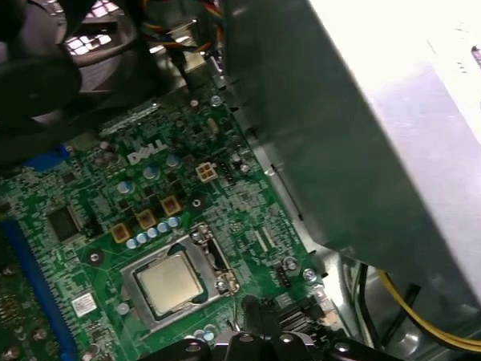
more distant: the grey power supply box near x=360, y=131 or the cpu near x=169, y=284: the cpu
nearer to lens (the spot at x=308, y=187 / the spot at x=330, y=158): the spot at x=330, y=158
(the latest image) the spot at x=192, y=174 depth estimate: 212 mm
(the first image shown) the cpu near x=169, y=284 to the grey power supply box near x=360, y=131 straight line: 159 mm
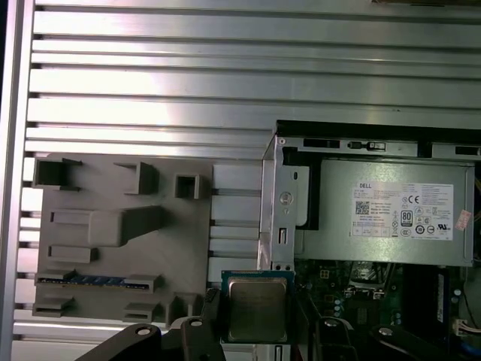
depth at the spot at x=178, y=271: 377 mm
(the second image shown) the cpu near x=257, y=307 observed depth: 146 mm
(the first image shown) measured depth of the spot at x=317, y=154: 125 mm
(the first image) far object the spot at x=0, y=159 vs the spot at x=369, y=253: the spot at x=0, y=159
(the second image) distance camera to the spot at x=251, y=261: 381 mm
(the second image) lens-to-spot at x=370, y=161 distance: 224 mm
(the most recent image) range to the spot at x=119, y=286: 353 mm
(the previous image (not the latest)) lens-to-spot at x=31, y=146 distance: 153 mm
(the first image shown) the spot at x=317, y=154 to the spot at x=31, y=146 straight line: 136 mm
